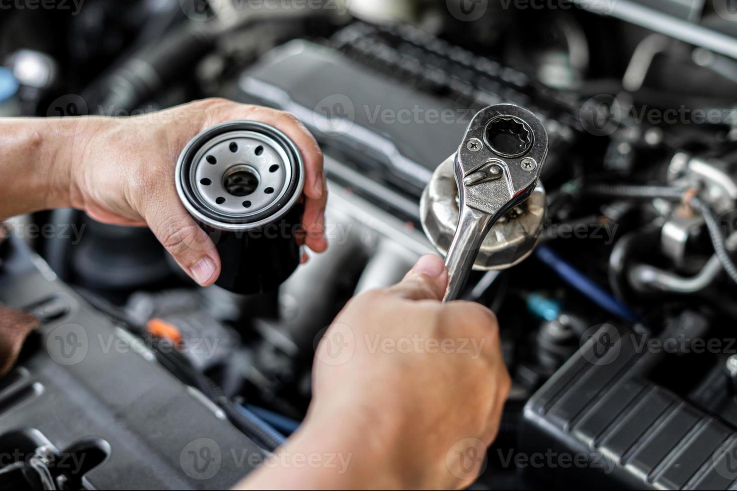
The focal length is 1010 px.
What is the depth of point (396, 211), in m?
0.74
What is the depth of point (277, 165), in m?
0.55
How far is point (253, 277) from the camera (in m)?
0.57
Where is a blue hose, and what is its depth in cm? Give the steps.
Location: (584, 284)
Edge pixels: (536, 248), (638, 321)
Apparent span = sqrt((638 - 536)**2 + (321 - 248)**2) = 125 px
True span ~ 8.5 cm
Distance from the camera = focal length * true span / apparent span = 1010 * 8.5 / 125 = 68.7 cm
